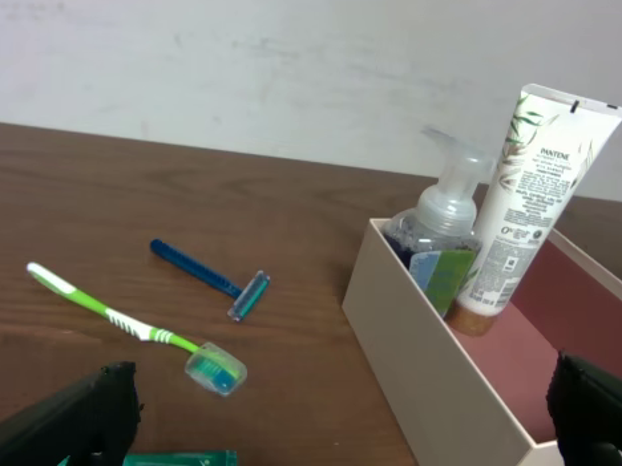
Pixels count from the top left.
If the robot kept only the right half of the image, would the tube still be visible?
yes
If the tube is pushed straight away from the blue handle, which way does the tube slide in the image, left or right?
right
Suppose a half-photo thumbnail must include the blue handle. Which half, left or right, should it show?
left
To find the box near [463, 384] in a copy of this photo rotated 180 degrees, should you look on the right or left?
left
